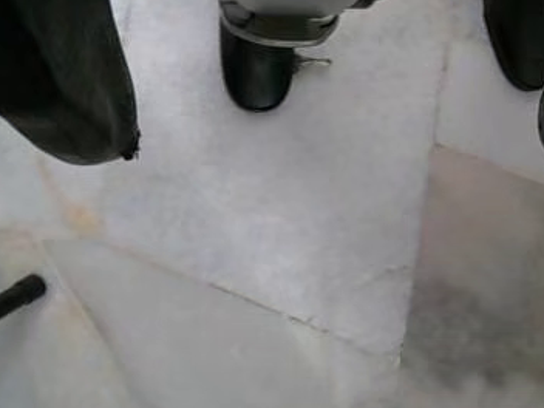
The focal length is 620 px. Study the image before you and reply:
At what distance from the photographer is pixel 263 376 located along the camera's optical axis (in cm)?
61.6

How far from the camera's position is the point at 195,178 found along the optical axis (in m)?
0.61

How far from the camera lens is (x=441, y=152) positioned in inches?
24.24

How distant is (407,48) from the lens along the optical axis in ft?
2.00

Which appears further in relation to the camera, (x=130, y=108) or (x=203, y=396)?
(x=203, y=396)

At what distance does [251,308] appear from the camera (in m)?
0.61

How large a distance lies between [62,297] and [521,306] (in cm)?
46.4

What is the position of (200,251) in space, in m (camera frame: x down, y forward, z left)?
(0.046, 0.611, 0.070)

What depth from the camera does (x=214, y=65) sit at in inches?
23.76

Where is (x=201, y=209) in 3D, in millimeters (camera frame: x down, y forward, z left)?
(6, 609, 68)

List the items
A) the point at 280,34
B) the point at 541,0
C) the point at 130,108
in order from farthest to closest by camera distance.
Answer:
1. the point at 541,0
2. the point at 280,34
3. the point at 130,108

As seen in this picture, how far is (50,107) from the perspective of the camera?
0.262ft

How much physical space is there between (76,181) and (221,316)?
191 mm

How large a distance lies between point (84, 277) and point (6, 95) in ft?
1.83

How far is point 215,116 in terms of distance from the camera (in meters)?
0.61

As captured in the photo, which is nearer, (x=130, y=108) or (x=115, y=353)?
(x=130, y=108)

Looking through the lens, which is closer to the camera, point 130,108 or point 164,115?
point 130,108

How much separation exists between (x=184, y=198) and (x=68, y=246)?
11.9 centimetres

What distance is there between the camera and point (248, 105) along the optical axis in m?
0.59

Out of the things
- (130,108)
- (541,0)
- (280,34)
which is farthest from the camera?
(541,0)

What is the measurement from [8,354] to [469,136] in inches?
19.69

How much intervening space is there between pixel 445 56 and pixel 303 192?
0.660 ft

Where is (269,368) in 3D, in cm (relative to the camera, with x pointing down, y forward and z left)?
(16.5, 61.6, 0.2)
